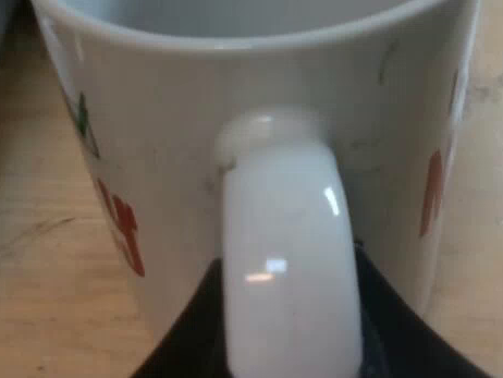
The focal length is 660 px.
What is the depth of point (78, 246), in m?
0.195
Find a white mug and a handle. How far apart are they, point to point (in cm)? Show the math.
White mug: at (292, 135), depth ≈ 9.7 cm
Handle: at (290, 266), depth ≈ 7.8 cm
Gap in the image plane ≈ 1.6 cm
Depth gap = 9.7 - 7.8 = 1.9 cm
Distance = √(gap in the image plane² + depth gap²) = √(1.6² + 1.9²) = 2.5 cm
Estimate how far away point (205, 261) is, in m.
0.120
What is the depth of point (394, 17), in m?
0.097
